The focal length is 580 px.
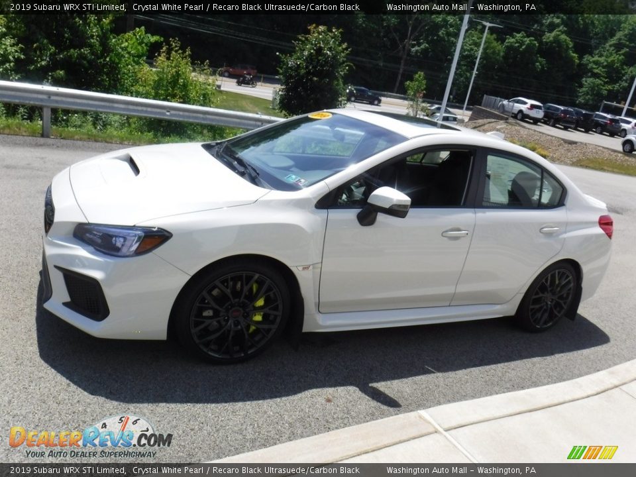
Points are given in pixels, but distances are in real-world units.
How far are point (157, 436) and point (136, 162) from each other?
2021 mm

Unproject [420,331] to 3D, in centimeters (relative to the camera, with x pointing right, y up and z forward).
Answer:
(85, -77, 486)

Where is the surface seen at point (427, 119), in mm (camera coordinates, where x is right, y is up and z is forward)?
(1028, 1115, 5480)

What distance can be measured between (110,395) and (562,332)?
4017 millimetres

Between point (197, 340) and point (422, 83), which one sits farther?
point (422, 83)

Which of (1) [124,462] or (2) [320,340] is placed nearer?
(1) [124,462]

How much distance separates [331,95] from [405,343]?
55.5ft

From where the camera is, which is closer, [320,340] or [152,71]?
[320,340]

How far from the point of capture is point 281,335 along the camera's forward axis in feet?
13.9

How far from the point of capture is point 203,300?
11.5 ft

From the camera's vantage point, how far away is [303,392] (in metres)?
3.68

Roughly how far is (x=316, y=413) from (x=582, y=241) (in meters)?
2.95

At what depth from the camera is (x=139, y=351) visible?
12.3 ft

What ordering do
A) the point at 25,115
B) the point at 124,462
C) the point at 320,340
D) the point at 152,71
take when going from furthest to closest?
the point at 152,71, the point at 25,115, the point at 320,340, the point at 124,462

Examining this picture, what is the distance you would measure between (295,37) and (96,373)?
77879mm

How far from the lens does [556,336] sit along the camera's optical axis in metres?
5.26

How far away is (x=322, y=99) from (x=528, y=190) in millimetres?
16198

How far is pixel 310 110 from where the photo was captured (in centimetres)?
2027

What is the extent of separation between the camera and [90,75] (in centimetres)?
1554

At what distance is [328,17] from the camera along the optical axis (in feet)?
254

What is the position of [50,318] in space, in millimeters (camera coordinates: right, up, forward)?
(-1797, -540, 3918)

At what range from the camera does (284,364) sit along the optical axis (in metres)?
3.95

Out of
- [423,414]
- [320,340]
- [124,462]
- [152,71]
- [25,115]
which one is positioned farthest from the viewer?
[152,71]
